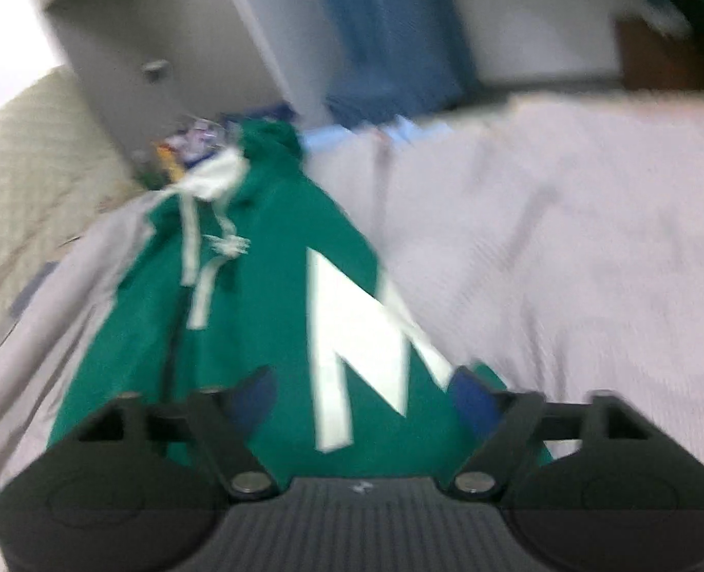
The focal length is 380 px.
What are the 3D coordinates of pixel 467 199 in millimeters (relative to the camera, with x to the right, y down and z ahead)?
(109, -82, 344)

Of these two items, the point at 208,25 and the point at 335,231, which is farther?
the point at 208,25

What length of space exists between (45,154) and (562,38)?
2.443m

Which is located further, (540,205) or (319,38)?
(319,38)

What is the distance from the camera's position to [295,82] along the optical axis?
51.82 inches

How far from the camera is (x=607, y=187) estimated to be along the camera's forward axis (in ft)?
0.919

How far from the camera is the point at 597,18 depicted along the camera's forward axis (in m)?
1.400

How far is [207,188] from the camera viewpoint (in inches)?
22.28

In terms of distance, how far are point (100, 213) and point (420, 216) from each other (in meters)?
1.078

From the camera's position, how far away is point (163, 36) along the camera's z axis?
112.3cm

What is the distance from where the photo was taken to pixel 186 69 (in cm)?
122.7

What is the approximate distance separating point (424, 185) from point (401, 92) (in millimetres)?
1057

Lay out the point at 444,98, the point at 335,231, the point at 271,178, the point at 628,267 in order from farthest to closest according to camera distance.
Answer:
the point at 444,98 → the point at 271,178 → the point at 335,231 → the point at 628,267

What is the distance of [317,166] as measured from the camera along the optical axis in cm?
50.0

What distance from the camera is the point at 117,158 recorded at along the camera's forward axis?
1062 mm

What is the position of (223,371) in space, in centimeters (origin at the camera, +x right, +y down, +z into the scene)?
(-11.4, 7.6, 32.0)

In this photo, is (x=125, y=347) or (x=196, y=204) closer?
(x=125, y=347)

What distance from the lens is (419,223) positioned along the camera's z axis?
1.156 ft

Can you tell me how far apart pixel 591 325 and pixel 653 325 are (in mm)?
51

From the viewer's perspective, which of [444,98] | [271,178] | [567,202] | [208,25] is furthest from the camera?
[444,98]

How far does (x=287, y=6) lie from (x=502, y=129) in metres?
1.380

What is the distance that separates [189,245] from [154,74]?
1192 mm

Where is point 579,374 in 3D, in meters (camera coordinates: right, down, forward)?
(0.143, 0.056, 0.205)
